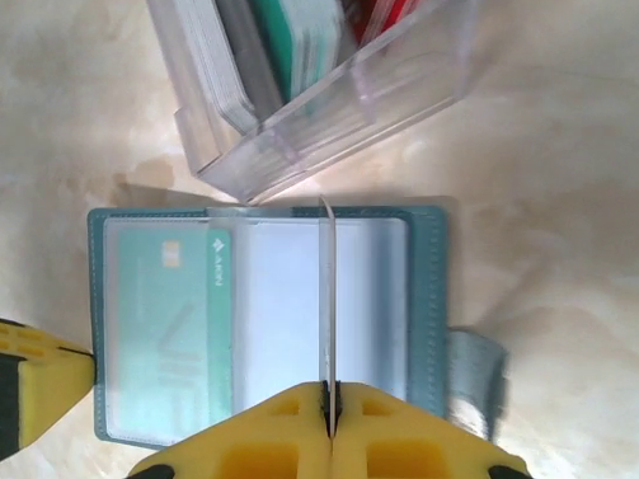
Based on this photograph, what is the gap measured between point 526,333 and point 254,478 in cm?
10.7

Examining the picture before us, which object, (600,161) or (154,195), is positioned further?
(154,195)

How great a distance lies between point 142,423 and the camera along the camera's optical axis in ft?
0.719

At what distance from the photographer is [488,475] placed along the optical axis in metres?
0.061

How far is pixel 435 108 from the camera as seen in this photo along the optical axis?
0.534ft

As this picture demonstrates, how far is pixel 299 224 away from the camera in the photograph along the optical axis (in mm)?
178

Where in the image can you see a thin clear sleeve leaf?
(327, 295)

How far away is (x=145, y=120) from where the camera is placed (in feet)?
0.750

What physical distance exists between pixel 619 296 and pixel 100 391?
0.211 meters

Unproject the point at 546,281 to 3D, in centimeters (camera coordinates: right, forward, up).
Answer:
(6.8, 14.9, -1.3)

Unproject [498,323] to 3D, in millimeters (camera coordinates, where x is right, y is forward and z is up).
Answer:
(56, 156, -26)

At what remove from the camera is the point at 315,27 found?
0.369 ft

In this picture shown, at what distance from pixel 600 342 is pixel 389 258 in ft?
0.220

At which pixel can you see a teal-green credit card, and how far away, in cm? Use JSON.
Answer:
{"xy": [172, 333], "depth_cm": 21.1}

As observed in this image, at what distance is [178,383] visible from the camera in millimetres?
210

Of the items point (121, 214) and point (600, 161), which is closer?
point (600, 161)

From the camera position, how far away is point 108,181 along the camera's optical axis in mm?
242

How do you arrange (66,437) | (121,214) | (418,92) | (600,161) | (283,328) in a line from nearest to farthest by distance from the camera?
(600,161), (418,92), (283,328), (121,214), (66,437)

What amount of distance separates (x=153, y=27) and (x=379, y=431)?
21.2cm
